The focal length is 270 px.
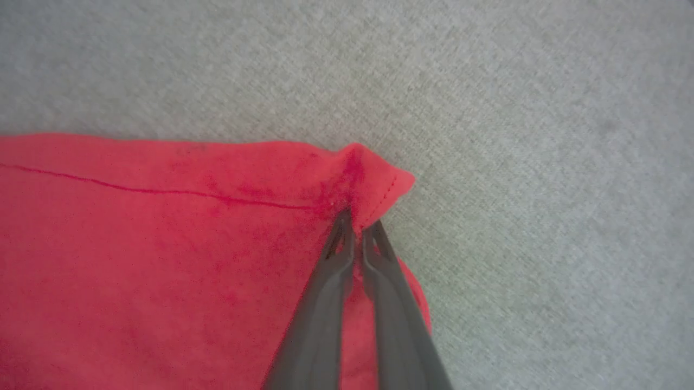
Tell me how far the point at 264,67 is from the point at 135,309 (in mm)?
104

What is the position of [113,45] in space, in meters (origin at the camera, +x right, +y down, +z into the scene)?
(-0.090, -0.057, 0.098)

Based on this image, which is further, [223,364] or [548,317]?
[548,317]

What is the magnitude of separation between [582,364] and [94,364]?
0.714 ft

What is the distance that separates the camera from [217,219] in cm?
10.0

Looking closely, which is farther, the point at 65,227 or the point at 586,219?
the point at 586,219

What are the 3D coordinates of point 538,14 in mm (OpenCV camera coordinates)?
(83, -79, 114)

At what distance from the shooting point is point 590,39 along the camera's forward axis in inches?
4.63

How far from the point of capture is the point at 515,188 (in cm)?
11.7

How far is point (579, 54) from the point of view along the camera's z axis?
117 mm

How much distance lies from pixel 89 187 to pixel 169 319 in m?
0.058

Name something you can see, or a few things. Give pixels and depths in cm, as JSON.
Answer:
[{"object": "garment", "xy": [163, 260], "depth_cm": 9.9}]

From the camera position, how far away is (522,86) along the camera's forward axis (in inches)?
4.51

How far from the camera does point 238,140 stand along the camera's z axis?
0.105 m

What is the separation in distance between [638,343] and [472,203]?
124mm

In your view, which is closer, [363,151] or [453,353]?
[363,151]

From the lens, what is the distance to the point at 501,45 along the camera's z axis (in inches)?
4.42

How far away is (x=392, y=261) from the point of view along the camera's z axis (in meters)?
0.081
